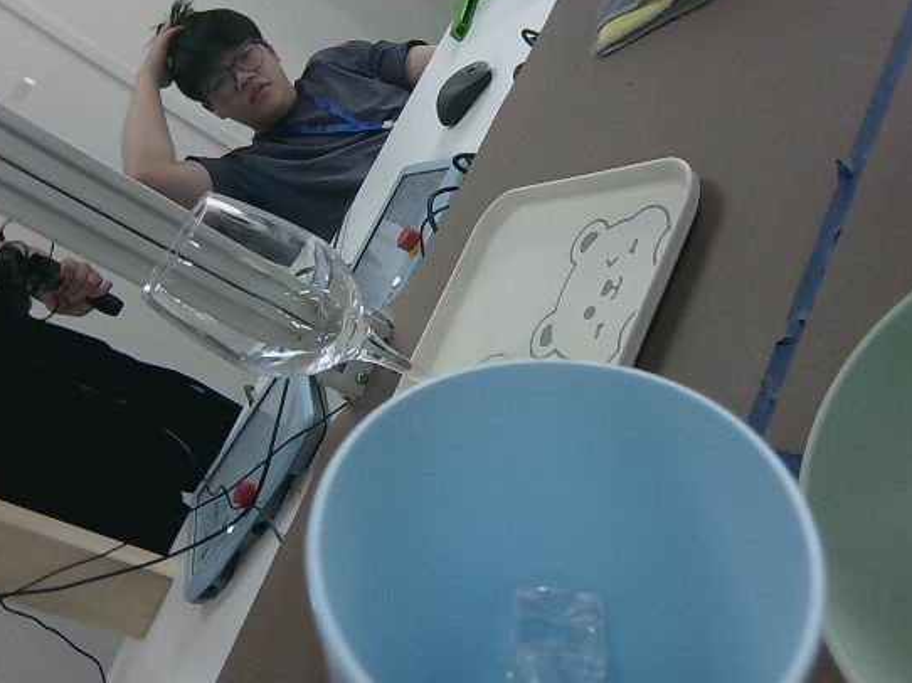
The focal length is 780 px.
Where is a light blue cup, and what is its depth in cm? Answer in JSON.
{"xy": [434, 566], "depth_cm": 18.0}
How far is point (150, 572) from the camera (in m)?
1.116
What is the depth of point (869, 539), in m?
0.207
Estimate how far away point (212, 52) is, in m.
1.495
